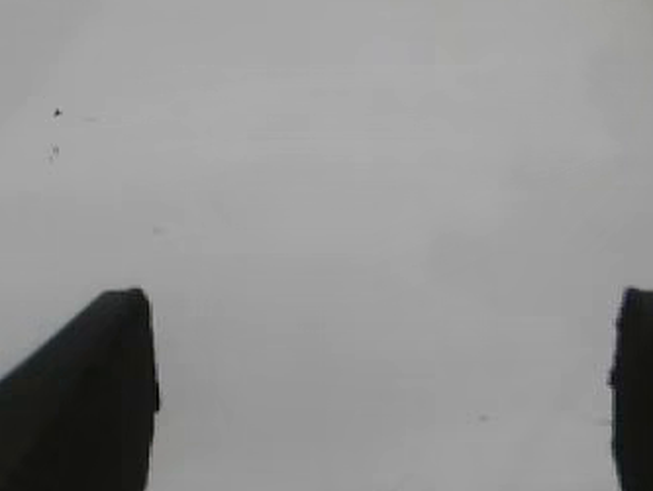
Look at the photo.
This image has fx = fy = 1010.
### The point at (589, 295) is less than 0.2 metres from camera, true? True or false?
false

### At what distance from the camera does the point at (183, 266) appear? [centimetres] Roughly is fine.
It's about 39 centimetres away.

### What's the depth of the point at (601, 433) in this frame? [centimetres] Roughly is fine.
Close to 36 centimetres.

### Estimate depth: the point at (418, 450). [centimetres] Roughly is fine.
About 36 centimetres.

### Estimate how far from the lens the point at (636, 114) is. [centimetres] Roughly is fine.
The camera is 42 centimetres from the point at (636, 114).

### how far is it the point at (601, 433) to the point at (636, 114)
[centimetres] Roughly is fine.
14 centimetres or so.

